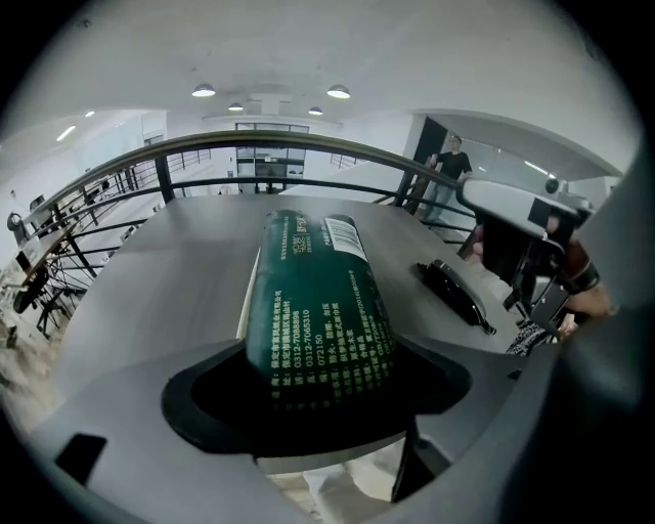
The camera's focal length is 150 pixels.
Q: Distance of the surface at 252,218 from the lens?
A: 465 millimeters
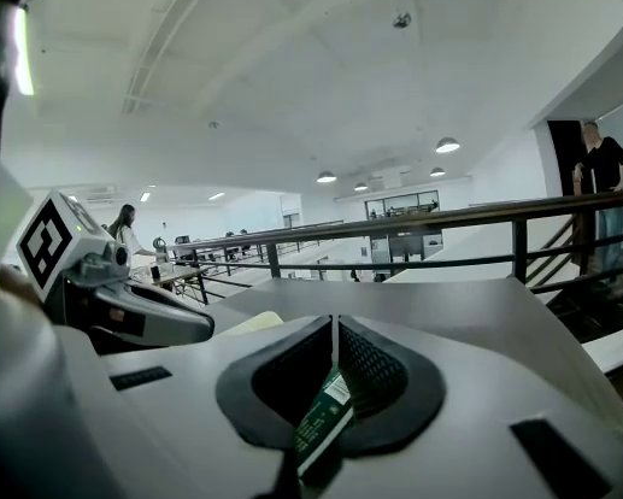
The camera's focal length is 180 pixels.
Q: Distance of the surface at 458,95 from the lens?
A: 2403 millimeters
